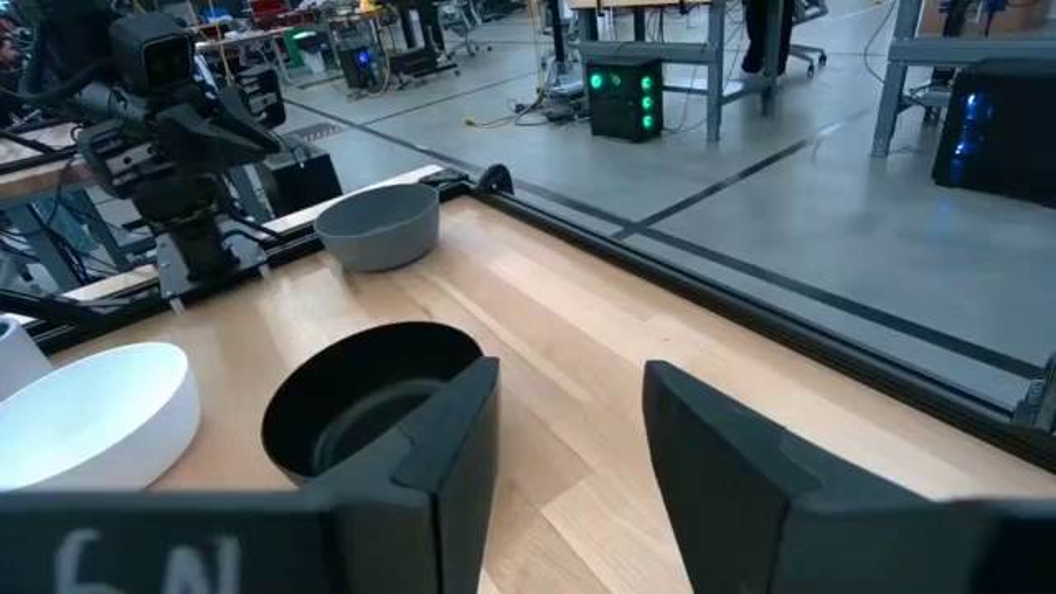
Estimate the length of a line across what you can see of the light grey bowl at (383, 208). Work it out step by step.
Physical span ≈ 13.9 cm
Edges: (324, 243), (438, 215)
Span in pixels = √((438 - 324)² + (243 - 215)²) = 117 px
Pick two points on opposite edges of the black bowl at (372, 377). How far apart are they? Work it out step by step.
Physical span ≈ 15.0 cm
Edges: (269, 454), (440, 324)
Span in pixels = √((440 - 269)² + (454 - 324)²) = 215 px
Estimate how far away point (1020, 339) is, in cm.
158.5
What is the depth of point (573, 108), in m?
4.377
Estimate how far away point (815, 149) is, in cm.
310.4
